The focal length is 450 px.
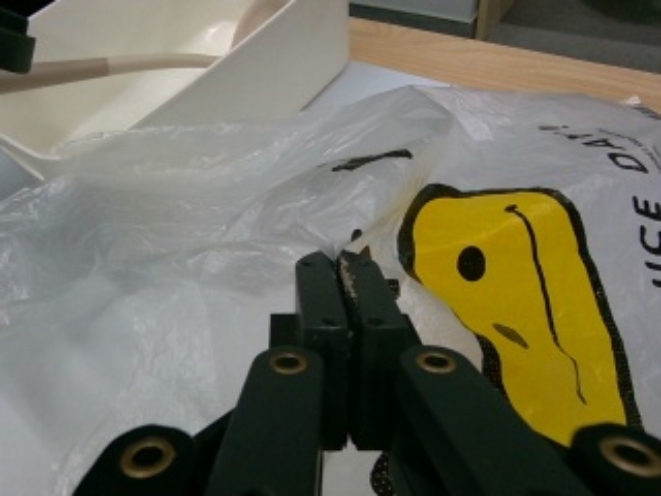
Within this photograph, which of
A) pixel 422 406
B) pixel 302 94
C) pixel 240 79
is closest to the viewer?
pixel 422 406

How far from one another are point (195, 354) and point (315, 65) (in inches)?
9.18

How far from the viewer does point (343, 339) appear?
0.080 metres

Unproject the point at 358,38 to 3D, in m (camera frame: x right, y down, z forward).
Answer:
(0.027, -0.208, 0.448)

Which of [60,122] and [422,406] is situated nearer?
[422,406]

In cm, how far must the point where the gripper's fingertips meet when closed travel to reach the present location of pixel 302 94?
27.2

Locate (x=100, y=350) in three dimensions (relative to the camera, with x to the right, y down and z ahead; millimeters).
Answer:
(-140, 62, 260)

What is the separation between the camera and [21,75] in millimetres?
286

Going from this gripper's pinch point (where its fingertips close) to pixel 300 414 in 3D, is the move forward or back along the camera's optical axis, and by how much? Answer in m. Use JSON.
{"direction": "back", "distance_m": 0.054}

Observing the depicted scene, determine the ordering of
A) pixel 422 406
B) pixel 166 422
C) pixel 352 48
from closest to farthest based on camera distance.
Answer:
pixel 422 406 < pixel 166 422 < pixel 352 48

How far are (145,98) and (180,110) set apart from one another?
7.62 inches

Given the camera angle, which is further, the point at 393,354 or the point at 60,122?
the point at 60,122

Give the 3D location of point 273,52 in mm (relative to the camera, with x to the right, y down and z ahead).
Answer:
(-38, -130, 296)

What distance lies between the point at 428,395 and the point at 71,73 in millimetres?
349

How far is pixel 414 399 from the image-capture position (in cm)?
6.5

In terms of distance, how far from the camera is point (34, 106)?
0.358 meters

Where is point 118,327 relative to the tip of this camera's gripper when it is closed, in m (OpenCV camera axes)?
(-0.129, 0.041, 0.152)

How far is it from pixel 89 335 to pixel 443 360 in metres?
0.258

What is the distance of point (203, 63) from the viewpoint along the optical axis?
0.372 metres

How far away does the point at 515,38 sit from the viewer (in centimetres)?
143.3

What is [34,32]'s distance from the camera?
1.111ft

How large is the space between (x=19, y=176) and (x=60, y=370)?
0.211 metres

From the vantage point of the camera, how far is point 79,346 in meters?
0.263

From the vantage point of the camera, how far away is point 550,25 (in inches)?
56.81

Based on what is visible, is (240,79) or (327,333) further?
(240,79)

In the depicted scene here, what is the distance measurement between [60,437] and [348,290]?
0.224 meters

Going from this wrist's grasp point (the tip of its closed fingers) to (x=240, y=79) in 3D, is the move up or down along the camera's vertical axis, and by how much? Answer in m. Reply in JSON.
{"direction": "up", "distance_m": 0.116}
